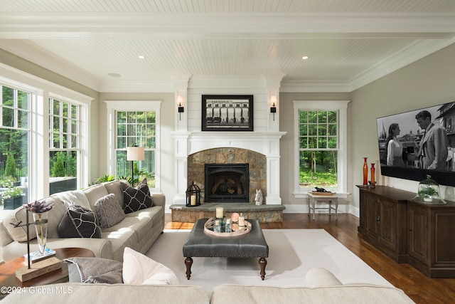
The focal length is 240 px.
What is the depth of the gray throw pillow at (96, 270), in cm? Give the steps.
Opposite edges: (63, 261), (122, 263)
Physical size ≈ 28.4 cm
Size in the image = sqrt((122 - 63)^2 + (263 - 261)^2) = 59 px
Distance = focal length * physical size / size in the image = 240 * 28.4 / 59 = 115.5 cm
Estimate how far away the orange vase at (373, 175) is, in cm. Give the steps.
Opposite edges: (373, 163), (373, 184)
Physical size ≈ 38.1 cm
Size in the image = 184 - 163 = 21 px
Distance = focal length * physical size / size in the image = 240 * 38.1 / 21 = 435.4 cm
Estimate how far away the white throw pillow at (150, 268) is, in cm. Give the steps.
Opposite edges: (122, 278), (178, 279)
Physical size ≈ 27.3 cm
Size in the image = sqrt((178 - 122)^2 + (279 - 278)^2) = 56 px
Distance = focal length * physical size / size in the image = 240 * 27.3 / 56 = 117.0 cm
